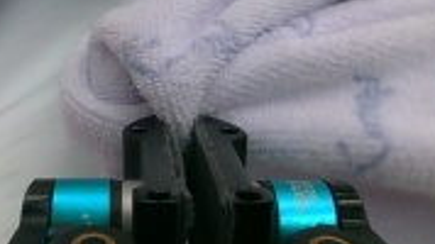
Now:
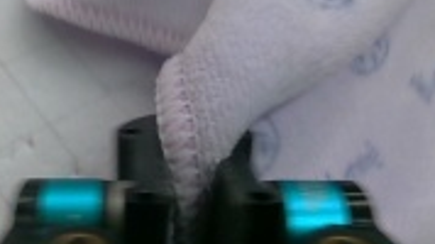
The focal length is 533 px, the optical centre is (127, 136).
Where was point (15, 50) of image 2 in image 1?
out of view
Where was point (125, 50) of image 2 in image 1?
out of view
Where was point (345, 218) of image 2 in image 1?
on the gripper
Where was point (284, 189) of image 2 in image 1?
on the gripper
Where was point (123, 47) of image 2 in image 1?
out of view
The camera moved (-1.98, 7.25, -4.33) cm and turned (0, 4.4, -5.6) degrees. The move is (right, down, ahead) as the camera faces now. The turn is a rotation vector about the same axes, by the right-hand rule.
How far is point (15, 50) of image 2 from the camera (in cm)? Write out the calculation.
Same point in image 1: out of view, so can't triangulate
Depth ≈ 15.1 cm
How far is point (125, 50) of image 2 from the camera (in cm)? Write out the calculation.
Same point in image 1: out of view, so can't triangulate
Depth ≈ 15.5 cm
